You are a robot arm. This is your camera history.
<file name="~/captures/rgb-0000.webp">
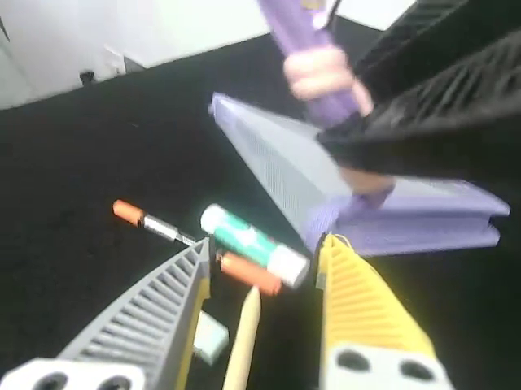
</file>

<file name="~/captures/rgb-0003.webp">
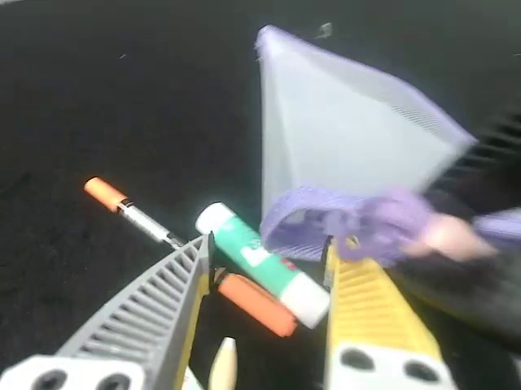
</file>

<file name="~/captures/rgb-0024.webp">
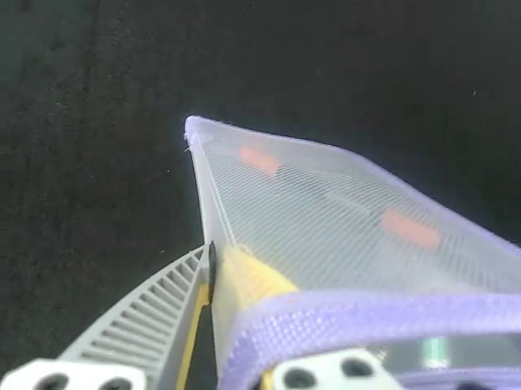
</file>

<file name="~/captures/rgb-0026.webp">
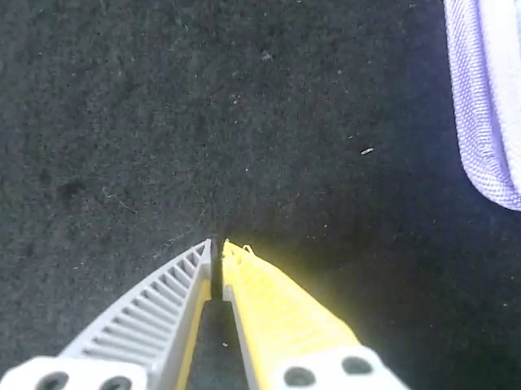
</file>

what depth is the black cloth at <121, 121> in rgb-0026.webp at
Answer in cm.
14.6
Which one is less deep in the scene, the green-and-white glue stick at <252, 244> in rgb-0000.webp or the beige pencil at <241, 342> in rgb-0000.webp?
beige pencil
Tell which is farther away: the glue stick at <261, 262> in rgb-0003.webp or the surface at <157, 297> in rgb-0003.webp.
glue stick at <261, 262> in rgb-0003.webp
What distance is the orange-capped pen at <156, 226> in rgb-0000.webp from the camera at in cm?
28.0
